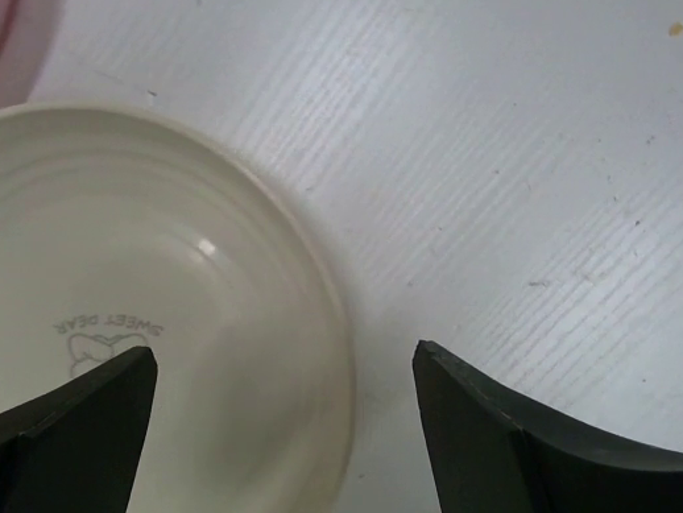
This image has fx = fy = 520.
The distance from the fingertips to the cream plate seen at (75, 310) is 103 mm.
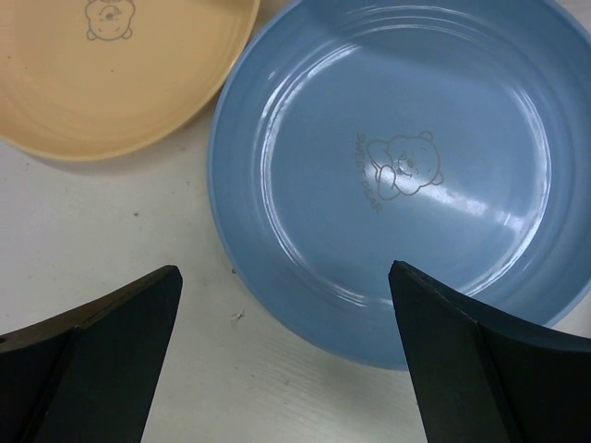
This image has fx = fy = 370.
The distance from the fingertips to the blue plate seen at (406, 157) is 98 mm.
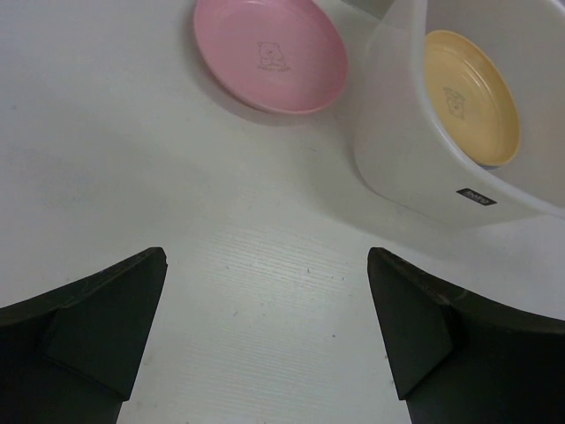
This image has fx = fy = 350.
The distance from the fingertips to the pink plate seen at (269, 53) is 357 mm.
